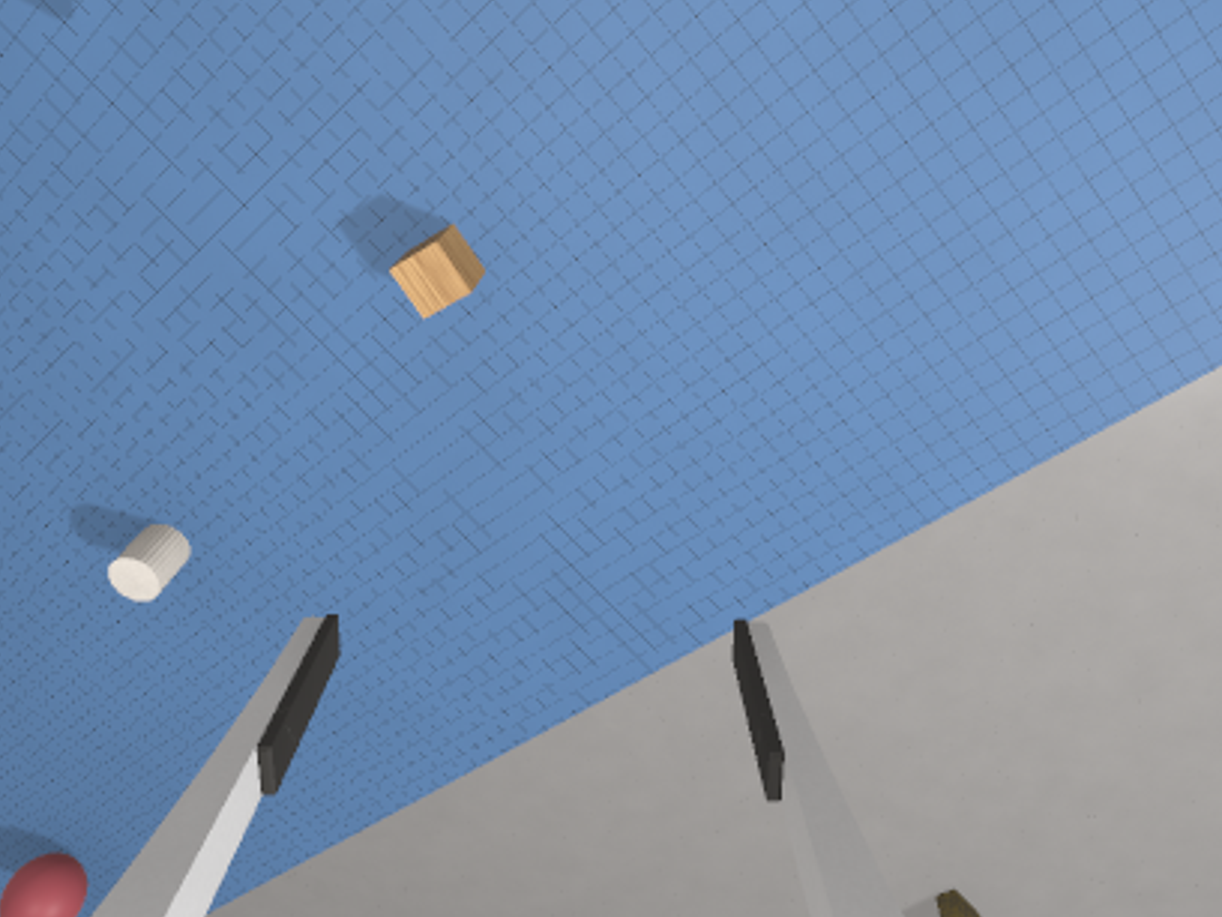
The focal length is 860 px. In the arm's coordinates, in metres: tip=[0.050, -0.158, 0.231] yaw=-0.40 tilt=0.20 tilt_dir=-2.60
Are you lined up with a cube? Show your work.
Cube: pixel (438, 271)
Spot straight below the gripper: (625, 280)
Error right in the image ≈ -0.064 m
Error up in the image ≈ 0.009 m
Image right, in the arm's axes = (cos(yaw), sin(yaw)) = (cos(-0.40), sin(-0.40)) = (0.921, -0.389)
Image up, in the arm's axes = (-sin(yaw), cos(yaw)) = (0.389, 0.921)
Move = error right * image right + error up * image up = -0.064 * (0.921, -0.389) + 0.009 * (0.389, 0.921) = (-0.055, 0.033) m
Goal = tip + move = (0.050, -0.158) + (-0.055, 0.033) = (-0.005, -0.125) m
Length of the move = sqrt((-0.055)^2 + 0.033^2) = 0.064 m
Lined up (within 0.02 m)? 0.064 >= 0.02, so no
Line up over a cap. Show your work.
Cap: pixel (148, 561)
Spot straight below the gripper: (625, 280)
Error right in the image ≈ -0.203 m
Error up in the image ≈ -0.134 m
Image right, in the arm's axes = (cos(yaw), sin(yaw)) = (cos(-0.40), sin(-0.40)) = (0.921, -0.389)
Image up, in the arm's axes = (-sin(yaw), cos(yaw)) = (0.389, 0.921)
Move = error right * image right + error up * image up = -0.203 * (0.921, -0.389) + (-0.134) * (0.389, 0.921) = (-0.239, -0.044) m
Goal = tip + move = (0.050, -0.158) + (-0.239, -0.044) = (-0.189, -0.202) m
Length of the move = sqrt((-0.239)^2 + (-0.044)^2) = 0.243 m
Lined up before moving (within 0.02 m)? 0.243 >= 0.02, so no
